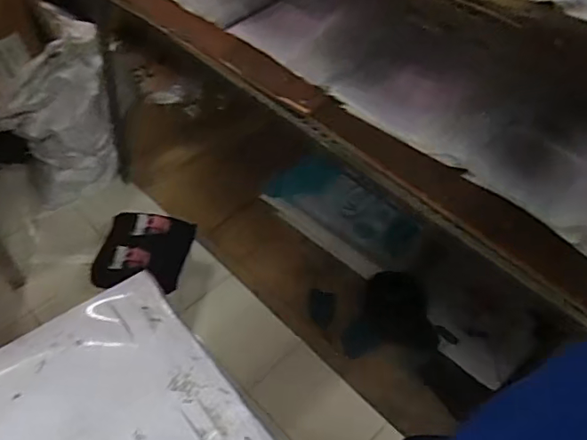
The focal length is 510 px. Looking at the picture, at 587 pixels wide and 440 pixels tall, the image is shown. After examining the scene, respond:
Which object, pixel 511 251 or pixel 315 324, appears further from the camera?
pixel 315 324

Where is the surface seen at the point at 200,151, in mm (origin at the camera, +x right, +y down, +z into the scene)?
(-365, -268, 1985)

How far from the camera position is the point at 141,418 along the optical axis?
513 mm

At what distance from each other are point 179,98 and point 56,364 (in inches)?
53.10

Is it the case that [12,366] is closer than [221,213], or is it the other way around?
[12,366]

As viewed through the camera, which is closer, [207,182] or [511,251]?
[511,251]

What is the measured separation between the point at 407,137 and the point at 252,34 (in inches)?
17.78

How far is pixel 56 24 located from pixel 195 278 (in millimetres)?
827

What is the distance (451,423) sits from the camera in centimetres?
132.5

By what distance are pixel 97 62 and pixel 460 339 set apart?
131.7cm

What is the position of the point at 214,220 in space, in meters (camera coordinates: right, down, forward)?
(-0.289, 0.000, 1.857)

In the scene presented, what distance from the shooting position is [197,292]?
5.105ft

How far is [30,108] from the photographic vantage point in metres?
1.415

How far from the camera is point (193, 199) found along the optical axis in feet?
5.950

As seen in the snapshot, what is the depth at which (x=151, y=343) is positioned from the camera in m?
0.567

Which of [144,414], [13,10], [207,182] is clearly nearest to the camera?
[144,414]

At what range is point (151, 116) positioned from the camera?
1.763 meters

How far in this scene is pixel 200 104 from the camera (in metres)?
1.795

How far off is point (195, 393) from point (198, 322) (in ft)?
3.349

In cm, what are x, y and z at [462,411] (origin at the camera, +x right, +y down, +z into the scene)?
(42.8, 48.8, 134.6)

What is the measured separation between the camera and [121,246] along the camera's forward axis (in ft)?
4.587

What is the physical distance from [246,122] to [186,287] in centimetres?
73.6

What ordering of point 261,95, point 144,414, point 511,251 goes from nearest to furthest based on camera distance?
point 144,414, point 511,251, point 261,95
